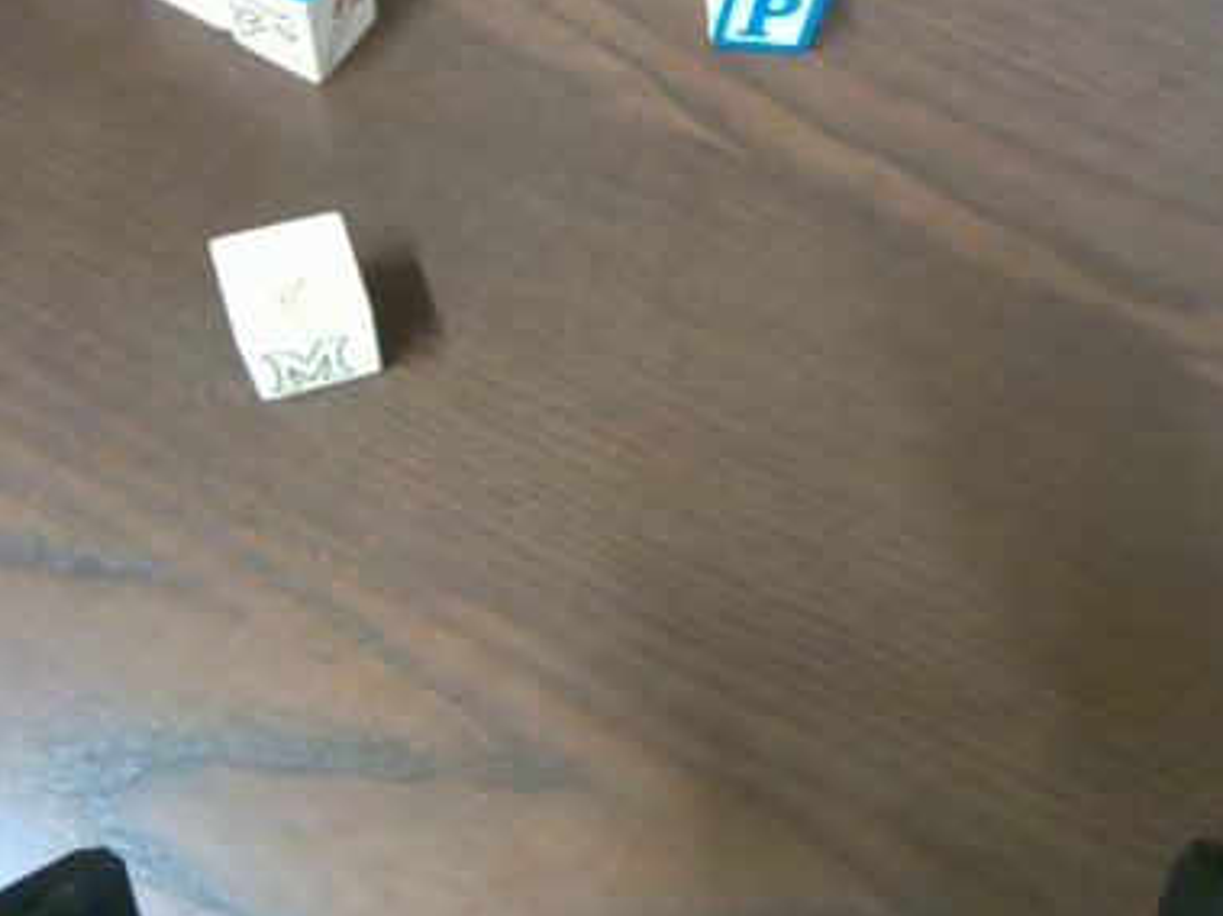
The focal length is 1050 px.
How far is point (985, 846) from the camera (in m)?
0.253
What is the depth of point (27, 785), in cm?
22.7
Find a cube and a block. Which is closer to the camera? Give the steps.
Cube: pixel (279, 27), depth ~ 27.4 cm
Block: pixel (288, 269), depth ~ 23.9 cm
Depths: 23.9 < 27.4
Closer: block
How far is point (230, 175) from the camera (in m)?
0.276
